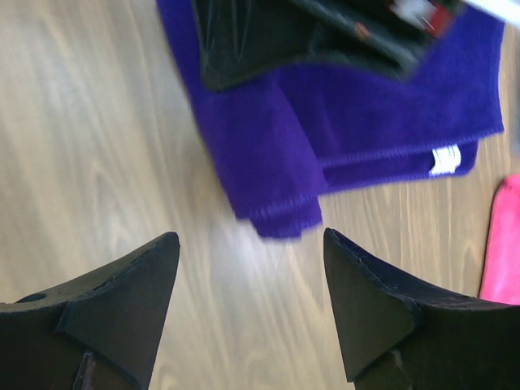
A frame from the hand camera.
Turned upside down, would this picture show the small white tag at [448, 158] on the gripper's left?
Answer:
yes
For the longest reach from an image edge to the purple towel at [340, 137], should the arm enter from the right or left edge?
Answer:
left
